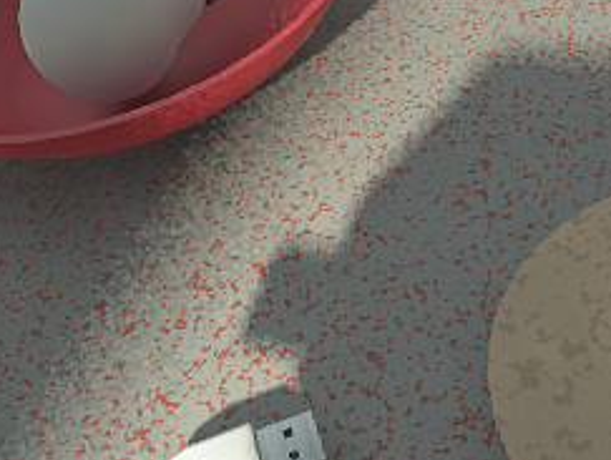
The surface at (516, 448) is at a depth of 15.0 centimeters.
In this image, the depth of the surface at (597, 21) is roughly 24.1 centimeters.
The camera sees the bulb near (132, 1) at a depth of 23.1 centimeters.
The distance from the camera to the surface at (129, 164) comes out to 24.7 centimeters.
The camera is separated from the surface at (345, 345) by 18.2 centimeters.
The distance between the lens and the surface at (69, 134) is 20.9 centimeters.
The distance separating the bulb near (132, 1) and the surface at (164, 300) is roughly 8.2 centimeters.
The surface at (164, 300) appears at a camera distance of 20.6 centimeters.
